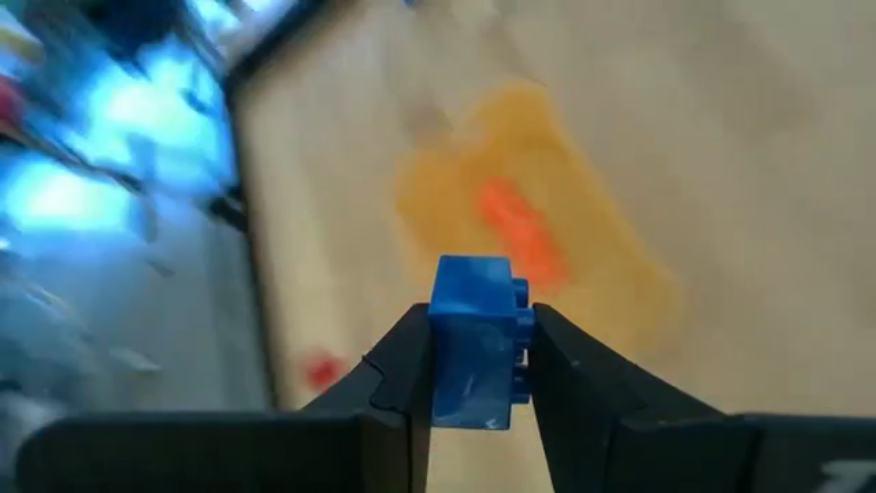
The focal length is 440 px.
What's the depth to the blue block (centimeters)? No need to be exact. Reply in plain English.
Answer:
The estimated depth of the blue block from the camera is 9 cm.
